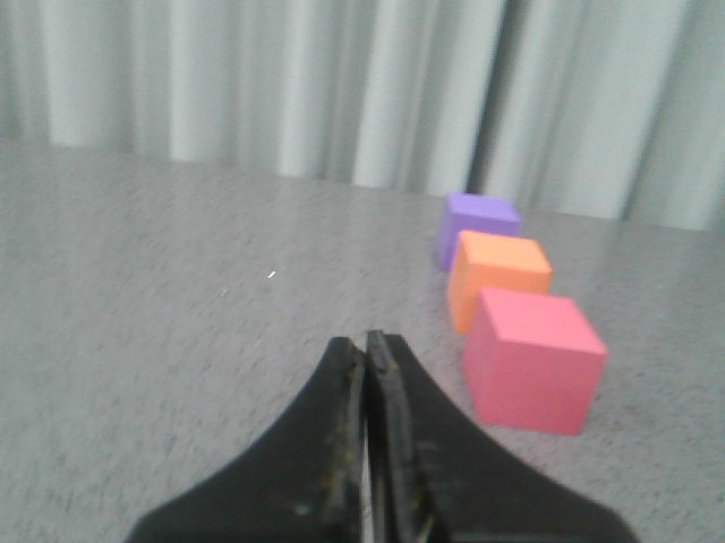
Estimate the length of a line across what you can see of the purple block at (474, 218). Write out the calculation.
Actual span: about 7.7 cm
Edge pixels: (438, 237), (508, 201)
Apparent span = sqrt((508 - 438)^2 + (237 - 201)^2) = 79 px
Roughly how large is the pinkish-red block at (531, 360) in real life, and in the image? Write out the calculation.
Actual span: about 8.4 cm
Edge pixels: (465, 351), (600, 371)
Apparent span = sqrt((600 - 465)^2 + (371 - 351)^2) = 136 px
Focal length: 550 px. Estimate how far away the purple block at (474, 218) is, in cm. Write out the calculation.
Depth = focal length * actual span / apparent span = 550 * 7.7 / 79 = 53.6 cm
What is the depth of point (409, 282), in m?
0.483
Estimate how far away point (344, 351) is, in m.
0.112
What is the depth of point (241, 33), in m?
0.680
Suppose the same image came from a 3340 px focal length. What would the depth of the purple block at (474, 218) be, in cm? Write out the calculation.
Depth = focal length * actual span / apparent span = 3340 * 7.7 / 79 = 325.5 cm
